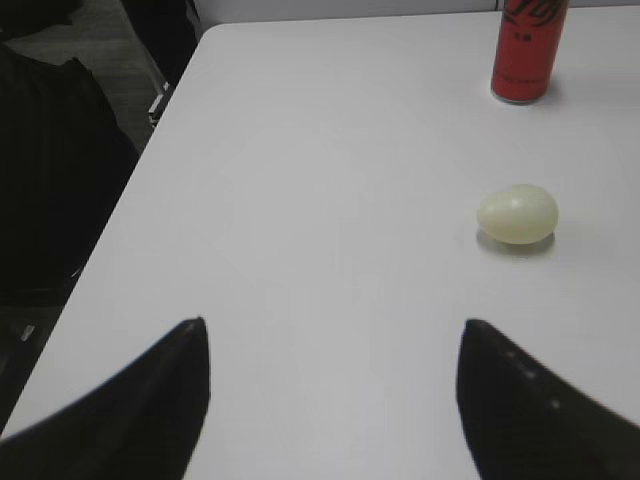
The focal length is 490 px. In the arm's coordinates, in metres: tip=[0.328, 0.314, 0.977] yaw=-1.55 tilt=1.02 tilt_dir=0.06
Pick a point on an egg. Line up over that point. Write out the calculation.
Egg: pixel (517, 214)
Going straight down, the gripper lands: below the picture
Offset right in the picture ≈ 0.126 m
Offset up in the picture ≈ 0.174 m
Picture right, in the arm's axes = (cos(yaw), sin(yaw)) = (cos(-1.55), sin(-1.55)) = (0.021, -1.000)
Picture up, in the arm's axes = (-sin(yaw), cos(yaw)) = (1.000, 0.021)
Move = offset right × picture right + offset up × picture up = 0.126 × (0.021, -1.000) + 0.174 × (1.000, 0.021) = (0.177, -0.122) m
Target = tip + move = (0.328, 0.314) + (0.177, -0.122) = (0.505, 0.192) m
Distance to move = √(0.177² + (-0.122)²) = 0.215 m
Lined up to begin with (within 0.02 m)? 0.215 ≥ 0.02, so no
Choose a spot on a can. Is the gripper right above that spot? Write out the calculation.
Can: pixel (525, 51)
Going straight down, the gripper lands: below the picture
Offset right in the picture ≈ 0.168 m
Offset up in the picture ≈ 0.347 m
Picture right, in the arm's axes = (cos(yaw), sin(yaw)) = (cos(-1.55), sin(-1.55)) = (0.021, -1.000)
Picture up, in the arm's axes = (-sin(yaw), cos(yaw)) = (1.000, 0.021)
Move = offset right × picture right + offset up × picture up = 0.168 × (0.021, -1.000) + 0.347 × (1.000, 0.021) = (0.351, -0.161) m
Target = tip + move = (0.328, 0.314) + (0.351, -0.161) = (0.679, 0.153) m
Distance to move = √(0.351² + (-0.161)²) = 0.386 m
Lined up (within 0.02 m)? 0.386 ≥ 0.02, so no
